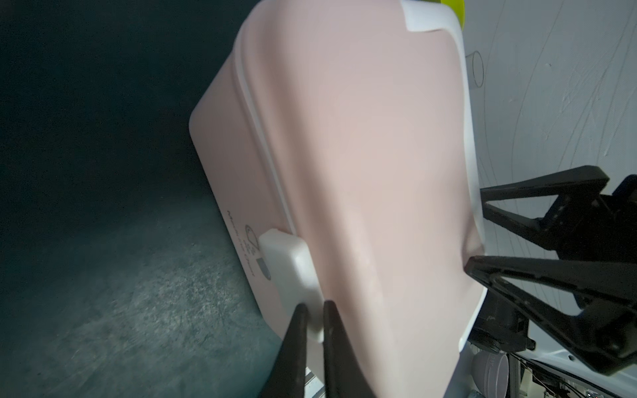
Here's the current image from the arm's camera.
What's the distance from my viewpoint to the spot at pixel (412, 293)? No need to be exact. approximately 11 centimeters
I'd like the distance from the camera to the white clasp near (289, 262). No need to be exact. approximately 9 centimeters
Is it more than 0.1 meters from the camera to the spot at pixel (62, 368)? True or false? true
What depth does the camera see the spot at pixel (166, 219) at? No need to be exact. approximately 17 centimeters
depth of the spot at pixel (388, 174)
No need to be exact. approximately 10 centimeters
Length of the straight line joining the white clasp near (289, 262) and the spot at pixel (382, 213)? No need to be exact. approximately 4 centimeters
